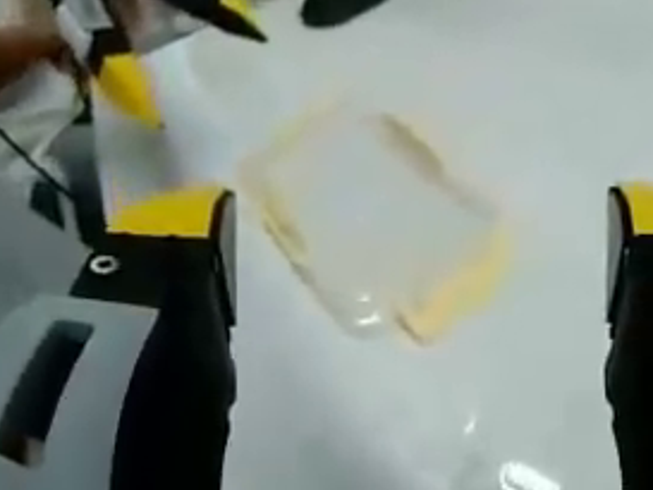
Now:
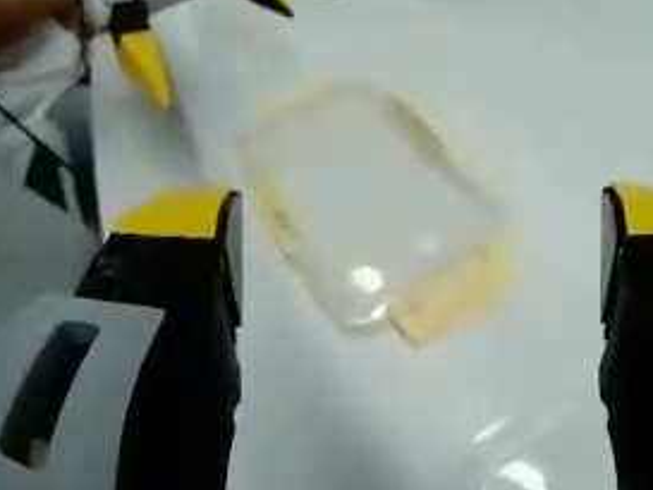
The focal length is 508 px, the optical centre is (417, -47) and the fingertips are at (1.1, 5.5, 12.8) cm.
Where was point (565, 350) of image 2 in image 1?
[567, 349]
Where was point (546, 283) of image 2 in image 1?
[544, 284]
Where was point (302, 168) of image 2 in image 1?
[304, 184]
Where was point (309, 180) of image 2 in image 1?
[312, 194]
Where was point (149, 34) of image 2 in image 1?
[134, 62]
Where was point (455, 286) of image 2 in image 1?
[456, 289]
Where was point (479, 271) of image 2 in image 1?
[478, 274]
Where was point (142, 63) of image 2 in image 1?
[126, 84]
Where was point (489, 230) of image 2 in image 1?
[486, 237]
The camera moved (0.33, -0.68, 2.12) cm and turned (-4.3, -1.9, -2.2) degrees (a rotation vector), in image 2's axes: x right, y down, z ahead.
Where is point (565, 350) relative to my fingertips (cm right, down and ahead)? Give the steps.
Match in image 1: (567, 349)
Lens distortion: too large to triangulate
Estimated depth ≈ 16.4 cm
Right of the camera ≈ 6.4 cm
Down from the camera ≈ 17.3 cm
Offset = (right, down, depth) - fingertips = (6.4, 17.3, 16.4) - (1.1, 5.5, 12.8) = (5.3, 11.8, 3.6) cm
Between the fingers? no
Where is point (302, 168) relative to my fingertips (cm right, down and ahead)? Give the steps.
Match in image 1: (304, 184)
Lens distortion: too large to triangulate
Estimated depth ≈ 29.1 cm
Right of the camera ≈ -7.2 cm
Down from the camera ≈ 13.4 cm
Offset = (right, down, depth) - fingertips = (-7.2, 13.4, 29.1) - (1.1, 5.5, 12.8) = (-8.3, 7.9, 16.3) cm
Between the fingers? no
